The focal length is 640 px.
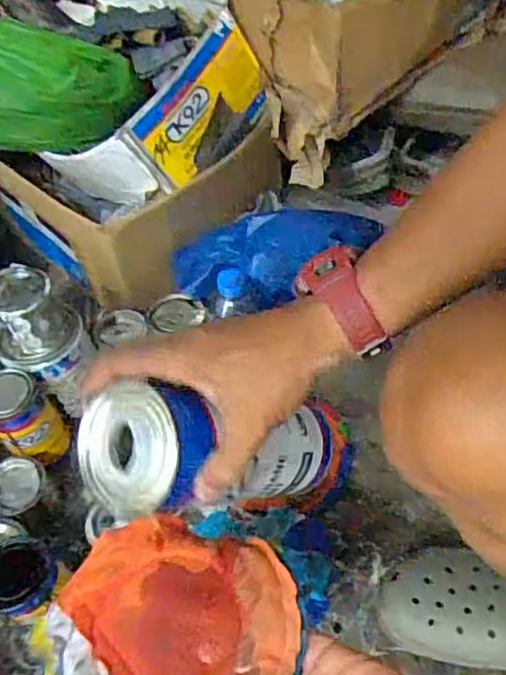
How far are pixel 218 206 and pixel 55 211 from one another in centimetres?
21.7

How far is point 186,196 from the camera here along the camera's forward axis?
851 mm

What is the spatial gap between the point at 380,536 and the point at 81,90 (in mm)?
628

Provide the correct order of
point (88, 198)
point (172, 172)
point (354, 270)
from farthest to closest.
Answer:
point (88, 198), point (172, 172), point (354, 270)

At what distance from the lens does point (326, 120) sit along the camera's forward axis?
0.829m

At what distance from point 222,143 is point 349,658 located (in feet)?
2.164

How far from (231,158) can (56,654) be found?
2.105 feet

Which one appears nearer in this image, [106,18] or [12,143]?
[12,143]

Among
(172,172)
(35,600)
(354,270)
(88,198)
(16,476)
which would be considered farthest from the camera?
(88,198)

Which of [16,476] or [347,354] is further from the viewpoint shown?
[16,476]

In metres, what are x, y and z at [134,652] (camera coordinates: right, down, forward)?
(-0.067, 0.180, 0.358)

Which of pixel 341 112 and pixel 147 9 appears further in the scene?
pixel 147 9

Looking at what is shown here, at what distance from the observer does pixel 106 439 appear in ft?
1.321

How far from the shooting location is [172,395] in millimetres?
398

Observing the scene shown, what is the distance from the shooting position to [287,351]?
1.298 feet

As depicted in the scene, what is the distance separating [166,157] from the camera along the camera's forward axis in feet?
2.698

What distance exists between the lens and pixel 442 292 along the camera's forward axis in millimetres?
389

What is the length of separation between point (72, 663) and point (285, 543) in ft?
1.274

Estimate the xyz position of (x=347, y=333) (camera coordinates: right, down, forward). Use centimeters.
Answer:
(5.9, -0.2, 39.4)

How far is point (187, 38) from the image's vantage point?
0.863 m

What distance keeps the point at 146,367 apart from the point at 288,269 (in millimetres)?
422

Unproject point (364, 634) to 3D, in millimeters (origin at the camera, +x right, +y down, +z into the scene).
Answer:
(120, 319, 663)

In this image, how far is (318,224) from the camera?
837 mm
